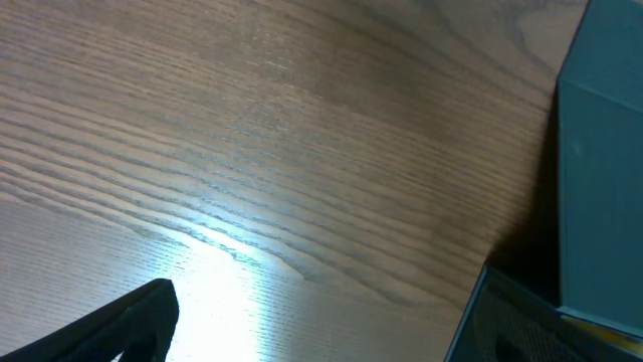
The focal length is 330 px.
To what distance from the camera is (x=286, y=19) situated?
243mm

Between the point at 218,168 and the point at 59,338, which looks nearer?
the point at 59,338

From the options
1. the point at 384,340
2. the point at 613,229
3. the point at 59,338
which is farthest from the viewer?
the point at 384,340

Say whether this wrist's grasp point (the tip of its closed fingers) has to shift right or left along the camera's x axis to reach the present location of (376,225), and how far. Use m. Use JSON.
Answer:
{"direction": "right", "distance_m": 0.043}

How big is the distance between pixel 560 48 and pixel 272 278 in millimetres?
301

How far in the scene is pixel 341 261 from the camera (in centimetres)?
27.1

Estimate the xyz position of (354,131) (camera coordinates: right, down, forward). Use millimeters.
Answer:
(23, -40, 258)

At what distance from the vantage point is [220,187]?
254 mm

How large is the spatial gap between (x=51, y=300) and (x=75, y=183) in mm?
96

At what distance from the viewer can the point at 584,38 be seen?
0.868ft

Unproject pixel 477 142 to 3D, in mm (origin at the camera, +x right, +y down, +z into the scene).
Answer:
(126, -33, 268)

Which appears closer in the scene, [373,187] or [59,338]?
[59,338]

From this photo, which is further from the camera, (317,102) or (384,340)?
(384,340)

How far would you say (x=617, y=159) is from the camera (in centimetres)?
25.7

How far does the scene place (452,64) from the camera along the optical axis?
0.26 metres

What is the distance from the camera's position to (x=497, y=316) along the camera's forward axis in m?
0.08

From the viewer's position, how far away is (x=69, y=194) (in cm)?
24.5

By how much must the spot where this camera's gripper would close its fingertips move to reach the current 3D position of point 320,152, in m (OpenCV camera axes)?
(-0.002, -0.057, 0.162)

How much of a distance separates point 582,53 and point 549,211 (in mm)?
133

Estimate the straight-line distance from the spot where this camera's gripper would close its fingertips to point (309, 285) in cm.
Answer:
18.4

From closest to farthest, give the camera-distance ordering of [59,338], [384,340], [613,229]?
[59,338]
[613,229]
[384,340]

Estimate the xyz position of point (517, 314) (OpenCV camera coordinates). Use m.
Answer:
(0.044, 0.030, 0.074)

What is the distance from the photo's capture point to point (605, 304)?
207 mm

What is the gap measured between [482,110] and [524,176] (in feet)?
0.23

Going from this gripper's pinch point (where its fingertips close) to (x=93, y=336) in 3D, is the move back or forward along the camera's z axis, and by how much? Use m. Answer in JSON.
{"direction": "back", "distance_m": 0.031}

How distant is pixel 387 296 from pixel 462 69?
0.643 feet

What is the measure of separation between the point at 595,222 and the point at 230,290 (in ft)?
0.91
